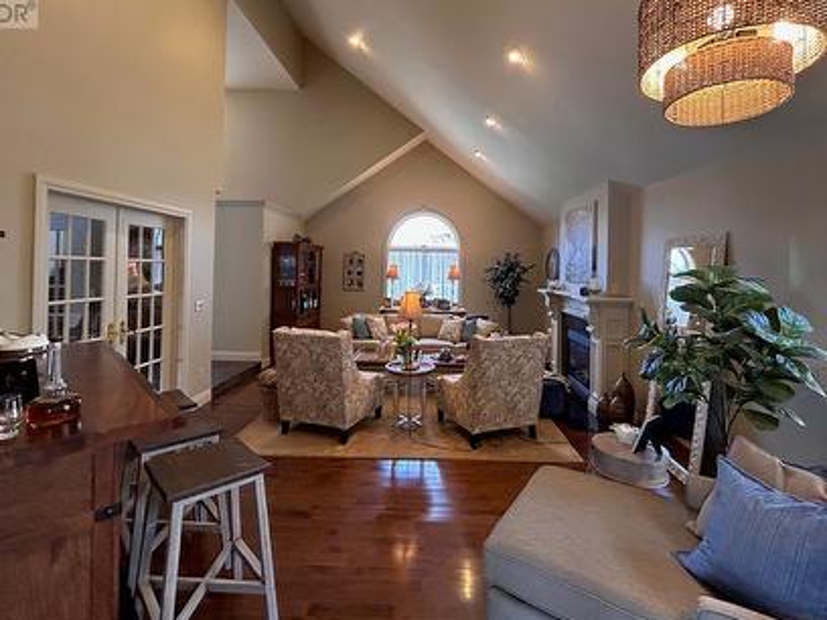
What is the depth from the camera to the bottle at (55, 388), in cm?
119.9
